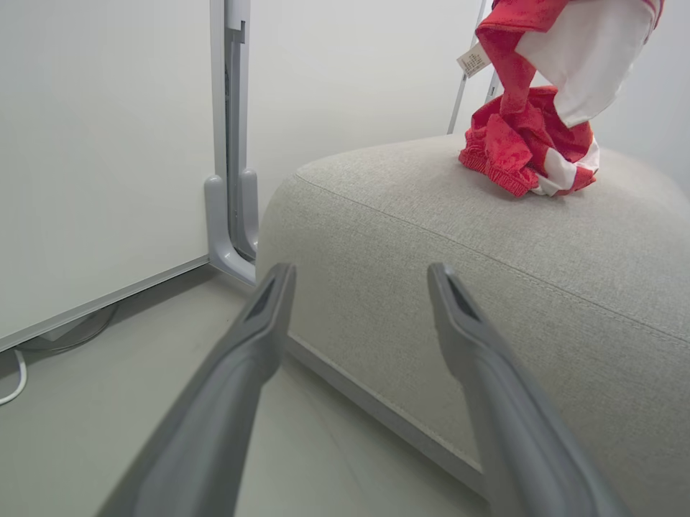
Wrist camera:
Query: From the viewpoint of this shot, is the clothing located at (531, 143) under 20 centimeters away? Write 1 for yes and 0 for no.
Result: 0
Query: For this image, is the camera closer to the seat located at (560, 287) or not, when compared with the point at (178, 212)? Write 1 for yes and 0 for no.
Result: 1
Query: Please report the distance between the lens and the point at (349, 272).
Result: 39.2 centimeters.
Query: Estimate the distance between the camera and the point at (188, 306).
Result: 71.0 centimeters.
